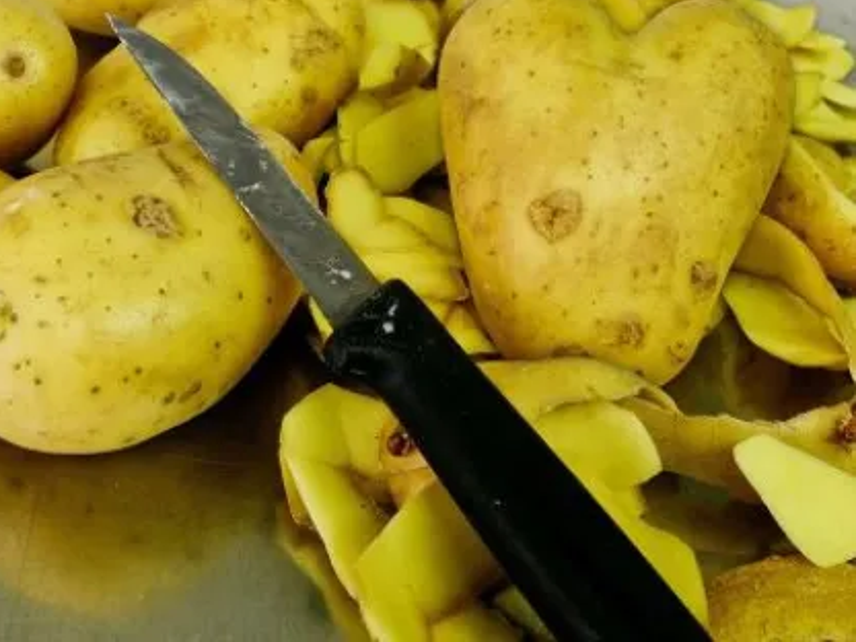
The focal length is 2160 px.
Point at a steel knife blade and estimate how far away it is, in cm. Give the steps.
Location: (258, 180)
Edge pixels: (118, 19), (357, 307)
Span in the image = √((357 - 118)² + (307 - 19)²) = 374 px
Actual span ≈ 8.3 cm
Distance = focal length · actual span / span in the image = 2160 · 8.3 / 374 = 47.9 cm
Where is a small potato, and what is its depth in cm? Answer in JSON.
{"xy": [103, 301], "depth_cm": 45.5}
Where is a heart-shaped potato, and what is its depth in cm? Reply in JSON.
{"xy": [605, 165], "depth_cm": 48.3}
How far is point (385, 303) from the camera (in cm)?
44.9
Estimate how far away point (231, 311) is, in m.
0.47
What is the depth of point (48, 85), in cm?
52.0
